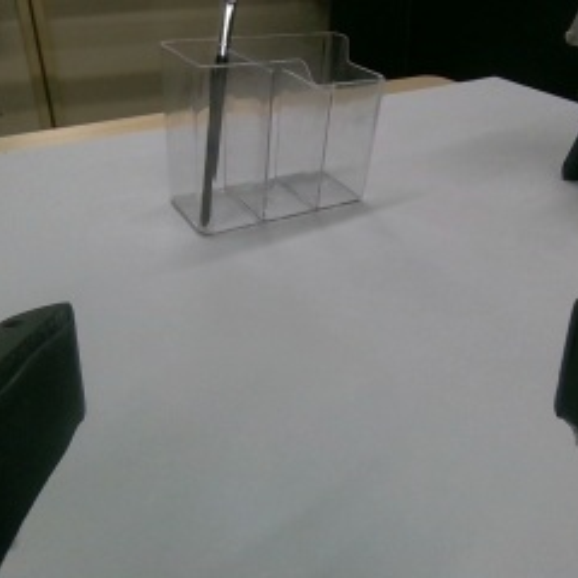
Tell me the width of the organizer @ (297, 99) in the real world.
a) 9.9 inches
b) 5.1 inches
b
